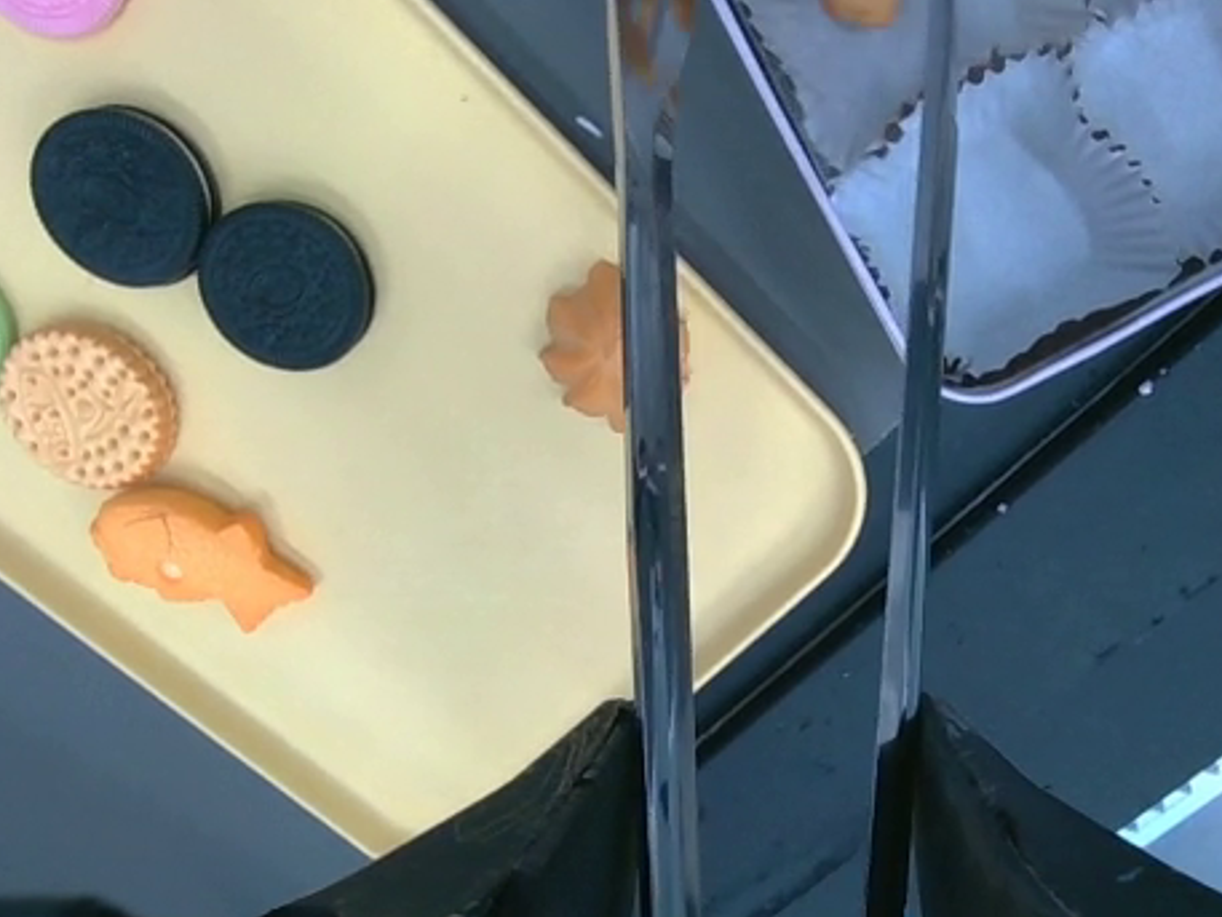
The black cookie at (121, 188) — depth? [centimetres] That's 27.4 centimetres.
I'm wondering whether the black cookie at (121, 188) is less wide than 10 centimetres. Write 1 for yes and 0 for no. 1
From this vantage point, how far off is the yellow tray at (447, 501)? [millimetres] 319 millimetres from the camera.
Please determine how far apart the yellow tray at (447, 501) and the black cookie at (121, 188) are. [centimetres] I get 11.7 centimetres.
